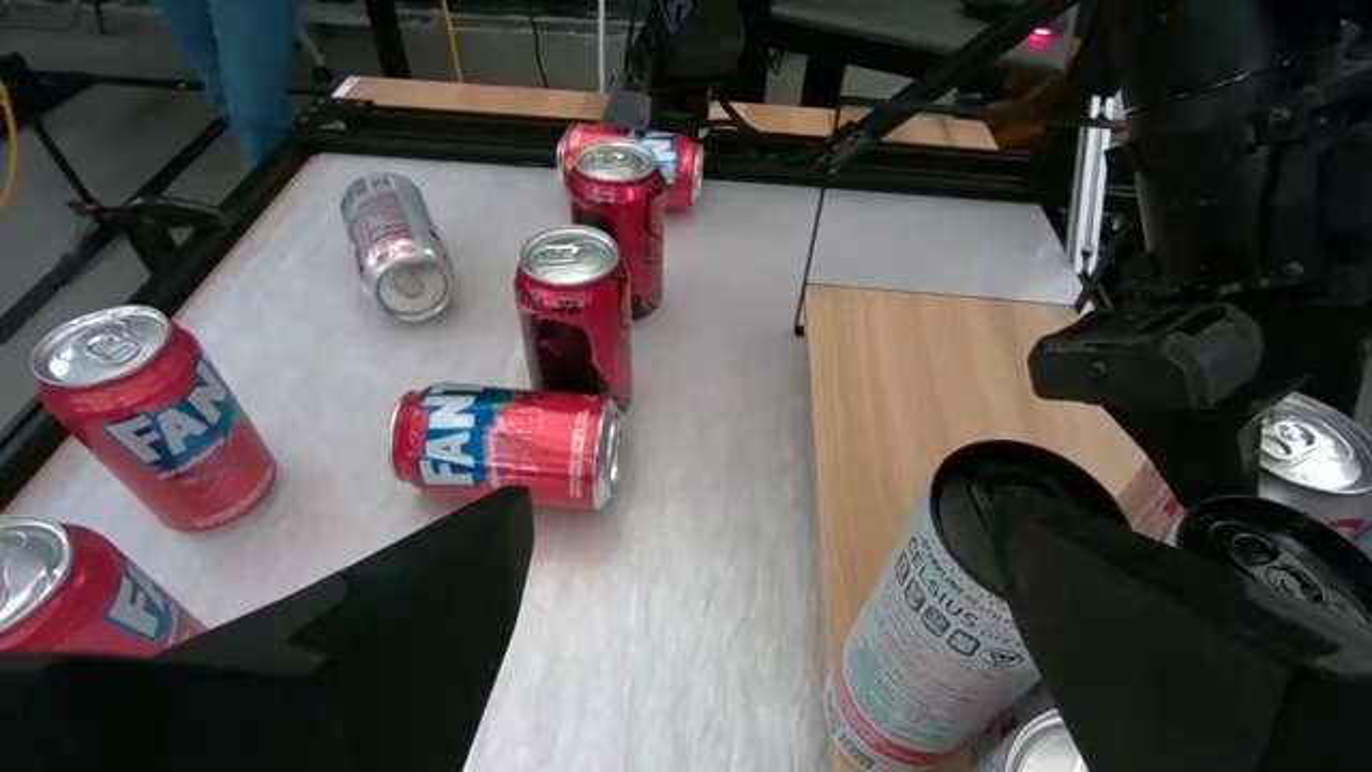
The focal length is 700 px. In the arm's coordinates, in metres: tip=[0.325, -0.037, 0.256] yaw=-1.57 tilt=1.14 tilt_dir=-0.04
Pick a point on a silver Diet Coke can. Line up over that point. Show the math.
Silver Diet Coke can: pixel (935, 667)
Spot straight below the gripper: below the picture
Gap right in the picture ≈ 0.070 m
Gap up in the picture ≈ 0.025 m
Picture right, in the arm's axes = (cos(yaw), sin(yaw)) = (cos(-1.57), sin(-1.57)) = (0.001, -1.000)
Picture up, in the arm's axes = (-sin(yaw), cos(yaw)) = (1.000, 0.001)
Move = gap right × picture right + gap up × picture up = 0.070 × (0.001, -1.000) + 0.025 × (1.000, 0.001) = (0.025, -0.070) m
Goal = tip + move = (0.325, -0.037) + (0.025, -0.070) = (0.350, -0.107) m
Distance to move = √(0.025² + (-0.070)²) = 0.074 m
Already lined up (within 0.02 m)? 0.074 ≥ 0.02, so no
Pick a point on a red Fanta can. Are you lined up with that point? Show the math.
Red Fanta can: pixel (483, 438)
Spot straight below the gripper: below the picture
Gap right in the picture ≈ -0.109 m
Gap up in the picture ≈ 0.183 m
Picture right, in the arm's axes = (cos(yaw), sin(yaw)) = (cos(-1.57), sin(-1.57)) = (0.001, -1.000)
Picture up, in the arm's axes = (-sin(yaw), cos(yaw)) = (1.000, 0.001)
Move = gap right × picture right + gap up × picture up = -0.109 × (0.001, -1.000) + 0.183 × (1.000, 0.001) = (0.183, 0.109) m
Goal = tip + move = (0.325, -0.037) + (0.183, 0.109) = (0.508, 0.072) m
Distance to move = √(0.183² + 0.109²) = 0.213 m
Lined up (within 0.02 m)? 0.213 ≥ 0.02, so no
